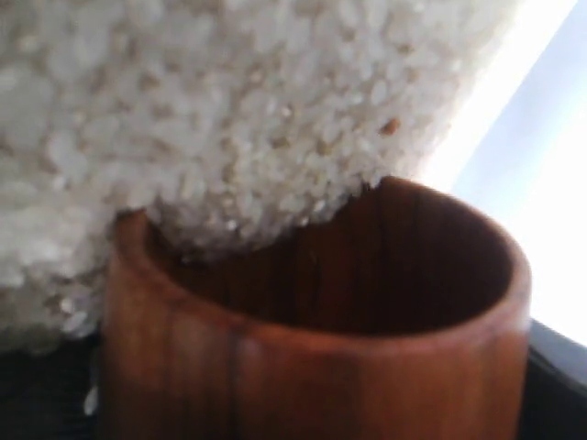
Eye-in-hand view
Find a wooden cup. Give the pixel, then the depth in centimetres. (312,366), 6 centimeters
